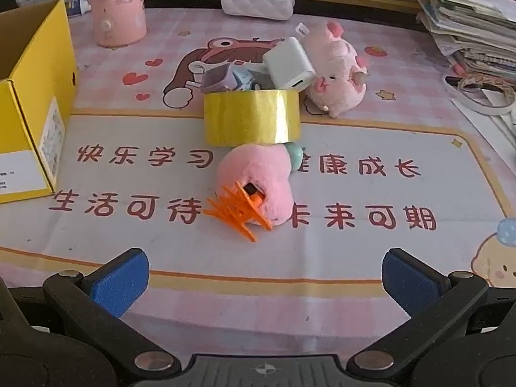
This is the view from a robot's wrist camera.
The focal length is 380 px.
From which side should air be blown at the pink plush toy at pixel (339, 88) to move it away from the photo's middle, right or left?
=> left
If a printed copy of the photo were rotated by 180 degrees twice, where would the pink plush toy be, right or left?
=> right
